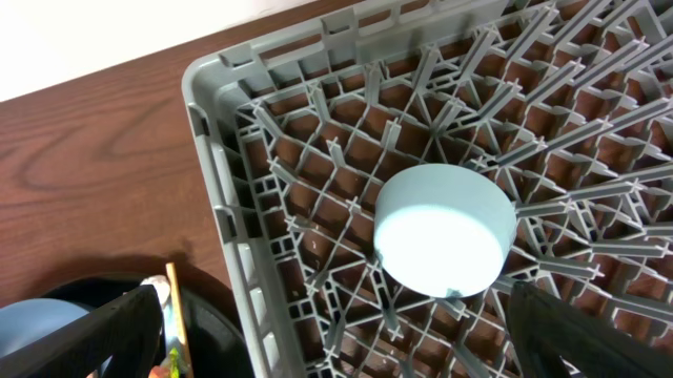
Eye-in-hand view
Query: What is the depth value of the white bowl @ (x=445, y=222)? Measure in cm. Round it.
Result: 25 cm
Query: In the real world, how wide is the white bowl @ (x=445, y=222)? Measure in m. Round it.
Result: 0.10 m
